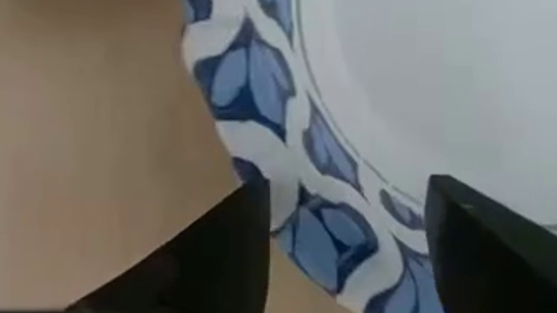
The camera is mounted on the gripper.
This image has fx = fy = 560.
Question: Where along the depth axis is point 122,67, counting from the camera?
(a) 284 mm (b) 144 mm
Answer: b

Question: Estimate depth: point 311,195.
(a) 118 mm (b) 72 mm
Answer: a

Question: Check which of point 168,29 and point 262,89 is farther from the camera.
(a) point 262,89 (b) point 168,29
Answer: b

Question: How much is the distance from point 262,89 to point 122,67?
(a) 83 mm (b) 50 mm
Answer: b

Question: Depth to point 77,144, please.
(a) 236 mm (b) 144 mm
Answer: b

